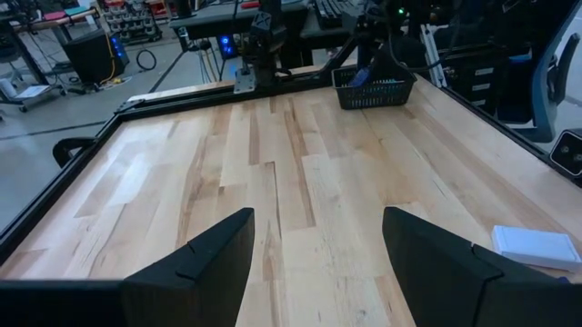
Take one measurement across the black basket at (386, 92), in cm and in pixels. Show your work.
Real span ~ 14.4 cm
Opposite edges: (335, 88), (411, 88)
Span in the image = 411 - 335 = 76 px
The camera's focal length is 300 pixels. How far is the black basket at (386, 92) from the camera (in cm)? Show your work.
Depth = focal length * real span / span in the image = 300 * 14.4 / 76 = 56.8 cm
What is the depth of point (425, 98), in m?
0.589
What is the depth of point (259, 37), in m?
0.620
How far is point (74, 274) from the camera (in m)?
0.345
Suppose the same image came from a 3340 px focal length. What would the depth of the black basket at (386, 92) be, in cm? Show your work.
Depth = focal length * real span / span in the image = 3340 * 14.4 / 76 = 632.8 cm
